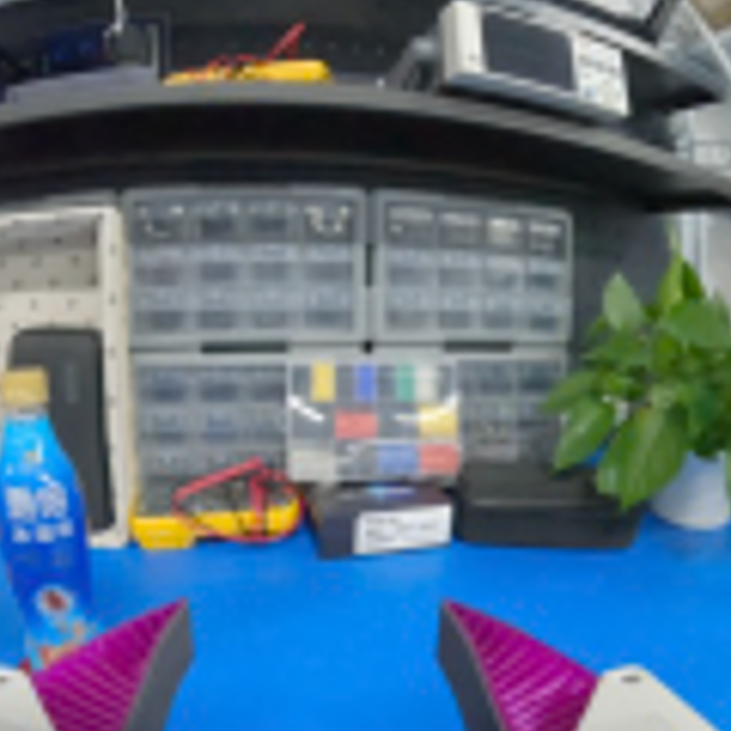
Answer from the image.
* **Euclidean distance the surface at (x=307, y=399) to the surface at (x=721, y=185):** 62.7 cm
* **yellow cap visible:** True
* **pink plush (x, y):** Not found
* **depth to the blue table @ (x=307, y=636):** 37.8 cm
